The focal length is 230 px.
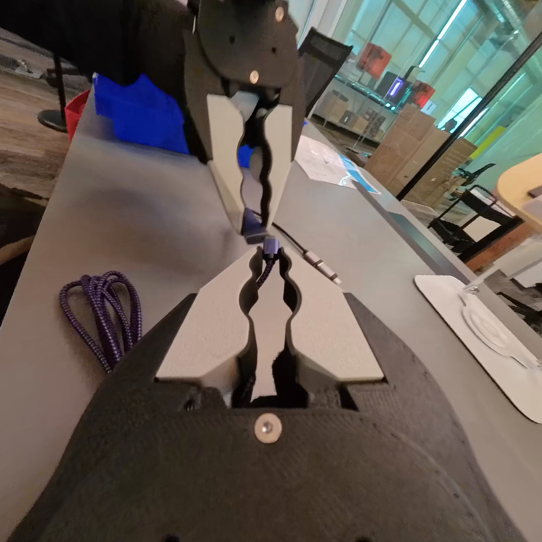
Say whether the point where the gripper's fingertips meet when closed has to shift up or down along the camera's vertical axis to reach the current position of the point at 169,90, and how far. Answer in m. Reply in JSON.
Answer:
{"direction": "up", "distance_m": 0.143}

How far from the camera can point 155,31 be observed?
0.18m

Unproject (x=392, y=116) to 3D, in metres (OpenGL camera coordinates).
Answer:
(2.669, 3.400, -4.994)

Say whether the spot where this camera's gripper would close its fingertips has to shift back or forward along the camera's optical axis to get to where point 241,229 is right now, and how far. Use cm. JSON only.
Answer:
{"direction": "forward", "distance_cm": 5.0}

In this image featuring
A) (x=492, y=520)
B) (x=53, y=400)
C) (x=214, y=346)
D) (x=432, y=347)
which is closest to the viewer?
(x=492, y=520)

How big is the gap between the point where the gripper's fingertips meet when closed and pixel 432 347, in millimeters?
270

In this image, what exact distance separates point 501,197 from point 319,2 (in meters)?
5.54

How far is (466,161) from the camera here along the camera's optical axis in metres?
4.26

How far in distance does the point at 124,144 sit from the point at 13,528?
369mm

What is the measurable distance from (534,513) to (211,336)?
1.086 ft

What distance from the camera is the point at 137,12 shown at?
17.9 cm

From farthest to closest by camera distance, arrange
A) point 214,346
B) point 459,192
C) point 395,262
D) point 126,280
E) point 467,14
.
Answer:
point 467,14, point 459,192, point 395,262, point 126,280, point 214,346

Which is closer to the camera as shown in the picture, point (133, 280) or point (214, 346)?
point (214, 346)

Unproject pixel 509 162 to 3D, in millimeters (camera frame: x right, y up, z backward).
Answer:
(3617, 1642, -3450)

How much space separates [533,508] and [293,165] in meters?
0.59

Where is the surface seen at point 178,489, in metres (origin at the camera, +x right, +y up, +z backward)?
(-0.017, -0.039, -0.041)

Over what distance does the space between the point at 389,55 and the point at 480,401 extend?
235.60 inches

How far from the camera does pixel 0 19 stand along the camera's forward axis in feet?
0.63

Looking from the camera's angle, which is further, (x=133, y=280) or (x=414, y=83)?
(x=414, y=83)

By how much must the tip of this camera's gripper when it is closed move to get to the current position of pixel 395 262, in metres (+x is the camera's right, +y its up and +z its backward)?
(0.223, 0.000, -0.256)

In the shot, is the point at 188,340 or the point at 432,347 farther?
the point at 432,347

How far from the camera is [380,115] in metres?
4.93

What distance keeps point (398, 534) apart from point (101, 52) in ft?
1.09

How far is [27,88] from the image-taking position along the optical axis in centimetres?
154.6

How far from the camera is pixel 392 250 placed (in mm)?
436

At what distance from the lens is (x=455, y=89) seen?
175.50 inches

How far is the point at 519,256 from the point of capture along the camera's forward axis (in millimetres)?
2882
